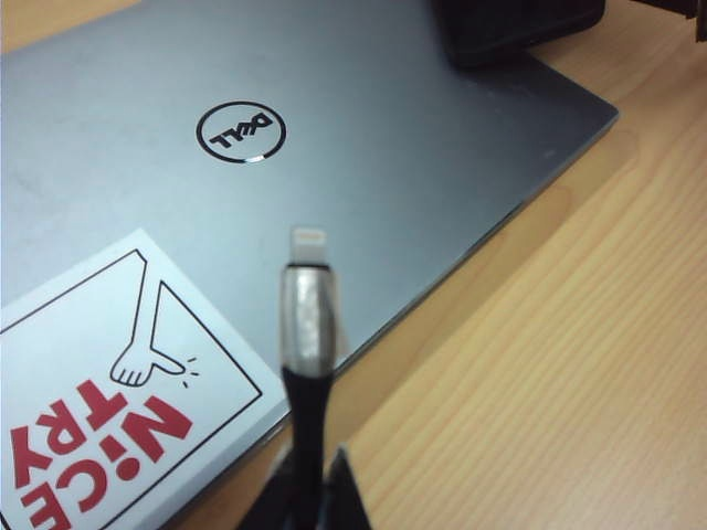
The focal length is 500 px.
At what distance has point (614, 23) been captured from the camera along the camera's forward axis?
34.8 centimetres

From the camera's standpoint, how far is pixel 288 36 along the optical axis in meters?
0.274

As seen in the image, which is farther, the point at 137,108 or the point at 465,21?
the point at 465,21

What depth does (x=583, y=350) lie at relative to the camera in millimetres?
209

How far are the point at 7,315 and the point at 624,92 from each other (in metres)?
0.336

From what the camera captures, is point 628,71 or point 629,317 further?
point 628,71

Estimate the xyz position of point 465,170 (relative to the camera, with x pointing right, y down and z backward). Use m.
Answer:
(0.048, -0.045, -0.233)

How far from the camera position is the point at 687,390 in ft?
0.669

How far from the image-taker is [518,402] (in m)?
0.195

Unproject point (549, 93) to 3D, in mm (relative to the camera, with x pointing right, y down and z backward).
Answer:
(99, -92, -268)

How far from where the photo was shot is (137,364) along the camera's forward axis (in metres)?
0.169

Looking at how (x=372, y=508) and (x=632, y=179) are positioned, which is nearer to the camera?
(x=372, y=508)

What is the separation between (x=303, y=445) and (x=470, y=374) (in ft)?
0.433

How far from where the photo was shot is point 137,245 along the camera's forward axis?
0.194m

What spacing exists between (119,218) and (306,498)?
0.505 ft

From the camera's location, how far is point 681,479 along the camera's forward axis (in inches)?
7.25

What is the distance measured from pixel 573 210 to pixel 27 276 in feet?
0.785
